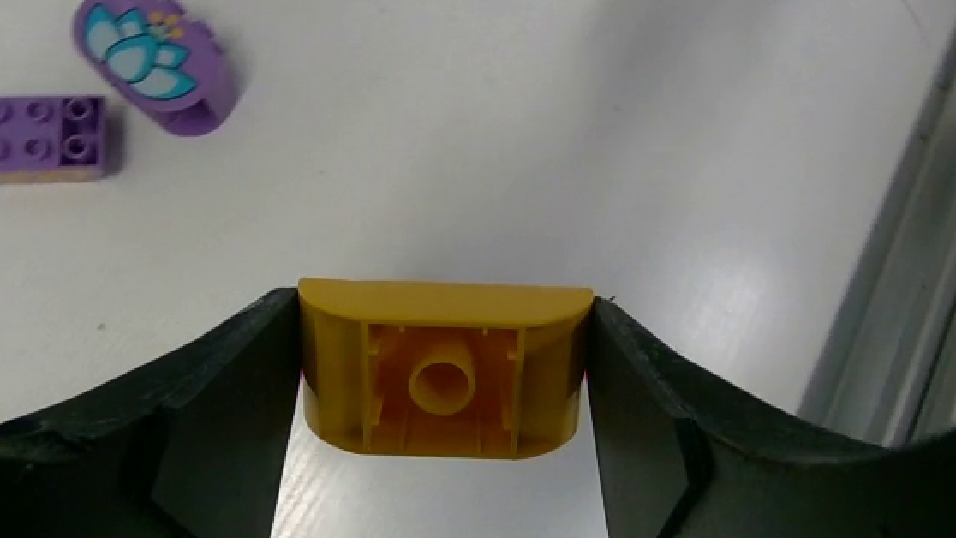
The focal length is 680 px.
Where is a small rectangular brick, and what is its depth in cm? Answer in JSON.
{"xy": [21, 137], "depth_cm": 26.5}
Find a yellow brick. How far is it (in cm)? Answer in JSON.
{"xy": [444, 369], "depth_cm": 13.3}
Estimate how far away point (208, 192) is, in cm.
28.8
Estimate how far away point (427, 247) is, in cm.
29.5
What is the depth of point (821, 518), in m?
0.050
